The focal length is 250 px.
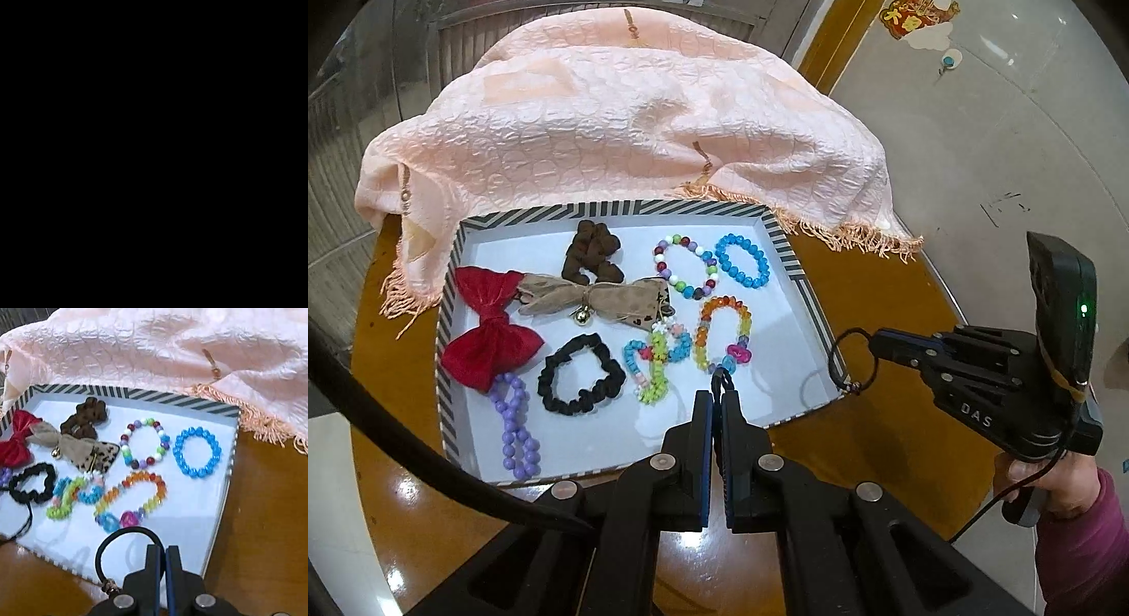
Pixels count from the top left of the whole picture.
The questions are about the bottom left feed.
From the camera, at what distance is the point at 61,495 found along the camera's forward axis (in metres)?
0.266

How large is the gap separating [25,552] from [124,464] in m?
0.155

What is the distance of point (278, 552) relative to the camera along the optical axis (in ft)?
0.665

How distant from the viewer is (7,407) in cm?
37.1

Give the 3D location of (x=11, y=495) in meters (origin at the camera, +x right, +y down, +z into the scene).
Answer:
(-0.180, 0.038, 0.271)

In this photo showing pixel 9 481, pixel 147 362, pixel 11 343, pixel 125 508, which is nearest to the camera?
pixel 125 508

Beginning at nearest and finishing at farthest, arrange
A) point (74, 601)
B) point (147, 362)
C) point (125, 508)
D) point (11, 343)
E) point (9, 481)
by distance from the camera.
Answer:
1. point (74, 601)
2. point (125, 508)
3. point (9, 481)
4. point (147, 362)
5. point (11, 343)

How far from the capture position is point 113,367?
0.379 meters

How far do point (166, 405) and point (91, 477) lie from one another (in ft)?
0.431

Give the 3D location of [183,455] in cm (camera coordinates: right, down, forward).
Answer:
(3.3, -0.8, 28.0)

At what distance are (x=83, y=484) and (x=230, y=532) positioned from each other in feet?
0.532

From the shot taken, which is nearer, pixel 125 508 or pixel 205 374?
pixel 125 508

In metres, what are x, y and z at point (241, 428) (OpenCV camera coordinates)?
(0.112, -0.045, 0.301)

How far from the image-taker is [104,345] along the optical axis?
333 millimetres

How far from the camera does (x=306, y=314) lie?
0.254 metres

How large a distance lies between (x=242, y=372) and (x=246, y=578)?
10.34 inches

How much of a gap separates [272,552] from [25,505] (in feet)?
0.923

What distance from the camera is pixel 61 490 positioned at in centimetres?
26.7

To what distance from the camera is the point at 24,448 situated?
0.305m

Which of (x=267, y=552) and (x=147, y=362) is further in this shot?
(x=147, y=362)

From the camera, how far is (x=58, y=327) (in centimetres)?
33.5

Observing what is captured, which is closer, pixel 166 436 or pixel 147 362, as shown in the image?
pixel 166 436

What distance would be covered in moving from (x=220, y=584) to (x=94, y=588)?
11.8 cm
